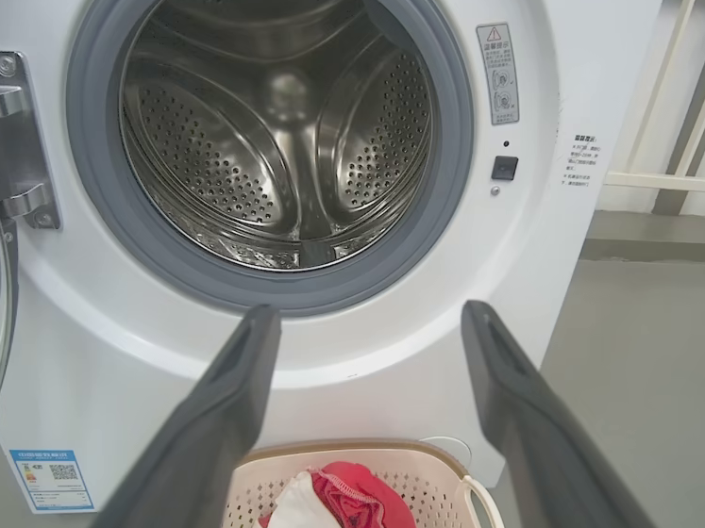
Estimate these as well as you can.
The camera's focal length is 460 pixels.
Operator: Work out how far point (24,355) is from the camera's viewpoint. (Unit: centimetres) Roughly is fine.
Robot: Point (24,355) is at a depth of 42 centimetres.
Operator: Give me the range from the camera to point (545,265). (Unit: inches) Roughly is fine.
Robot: Point (545,265) lies at roughly 18 inches from the camera.
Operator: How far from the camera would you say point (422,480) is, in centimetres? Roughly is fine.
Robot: The depth of point (422,480) is 56 centimetres.
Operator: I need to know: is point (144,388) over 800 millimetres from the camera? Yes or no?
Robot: No
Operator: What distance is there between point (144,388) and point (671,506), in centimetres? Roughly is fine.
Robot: Measured point to point, point (144,388) and point (671,506) are 79 centimetres apart.
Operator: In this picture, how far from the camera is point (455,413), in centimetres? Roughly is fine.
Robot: The camera is separated from point (455,413) by 54 centimetres.
